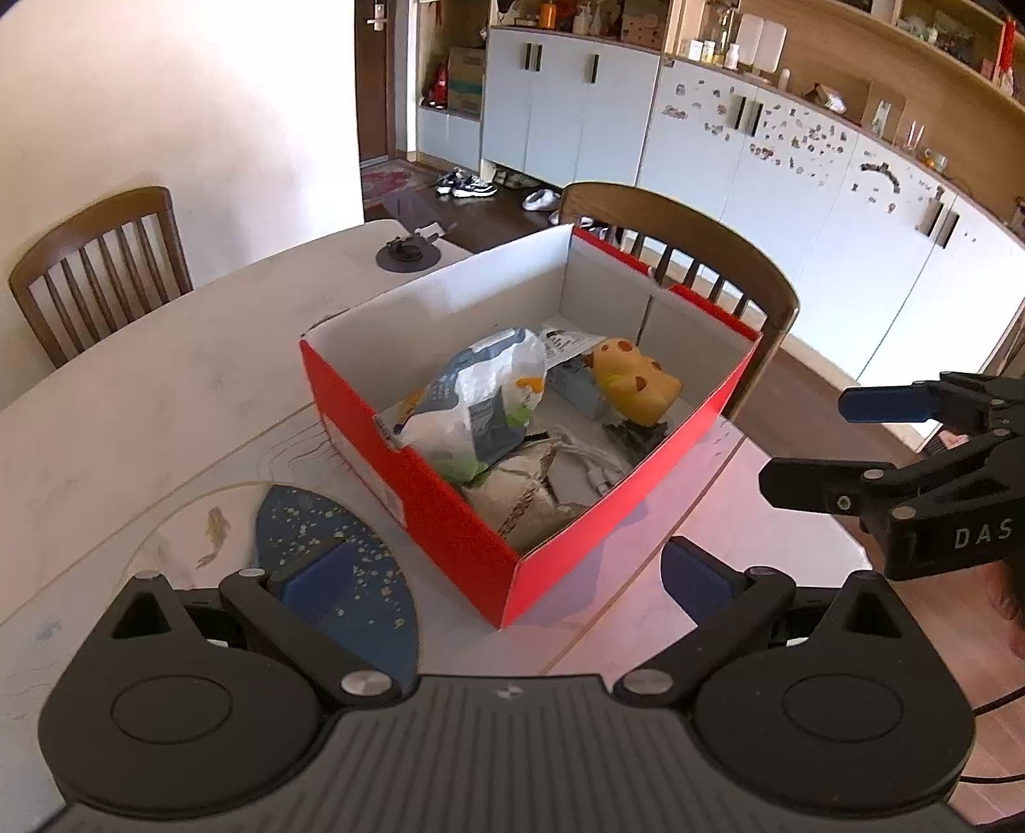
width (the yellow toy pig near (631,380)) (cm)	4.6
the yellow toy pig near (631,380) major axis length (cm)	7.3
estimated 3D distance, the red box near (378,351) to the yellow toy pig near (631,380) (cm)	19.4
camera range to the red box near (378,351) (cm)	36.0
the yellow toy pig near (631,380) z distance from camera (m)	0.351
